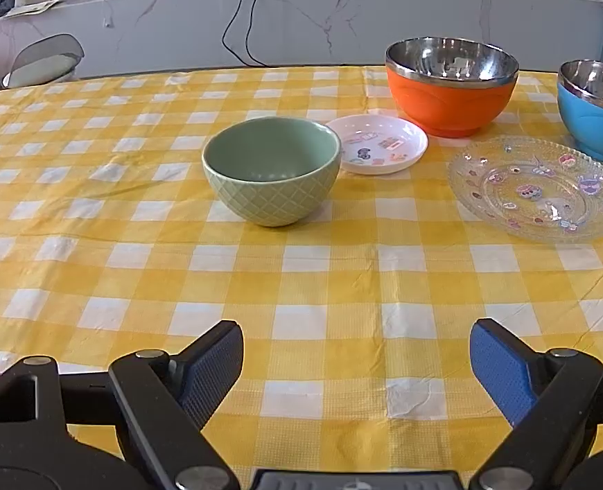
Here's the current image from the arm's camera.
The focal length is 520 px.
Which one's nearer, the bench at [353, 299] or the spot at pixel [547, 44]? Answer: bench at [353, 299]
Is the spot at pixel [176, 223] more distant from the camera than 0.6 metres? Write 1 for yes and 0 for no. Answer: 0
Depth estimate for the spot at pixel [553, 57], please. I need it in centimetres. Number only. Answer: 158.2
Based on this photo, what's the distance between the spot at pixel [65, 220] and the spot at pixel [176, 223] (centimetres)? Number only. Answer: 9.8
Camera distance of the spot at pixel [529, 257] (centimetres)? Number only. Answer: 32.1
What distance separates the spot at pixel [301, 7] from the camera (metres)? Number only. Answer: 1.583
